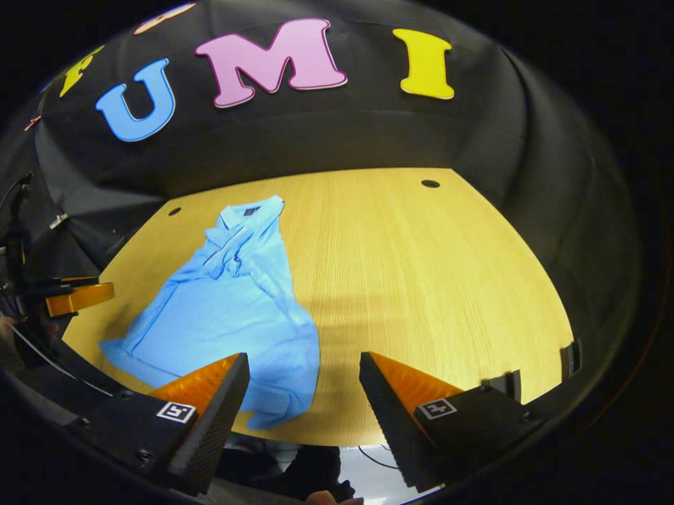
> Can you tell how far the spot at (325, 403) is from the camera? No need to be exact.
19 centimetres
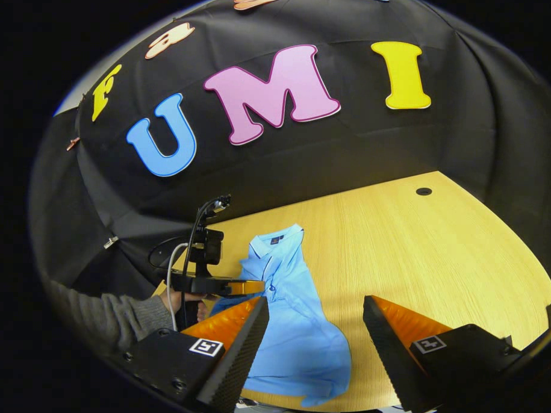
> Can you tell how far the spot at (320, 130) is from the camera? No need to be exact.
54 centimetres
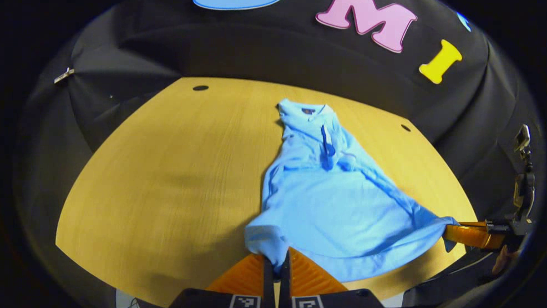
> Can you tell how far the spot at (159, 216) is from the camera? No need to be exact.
19 centimetres
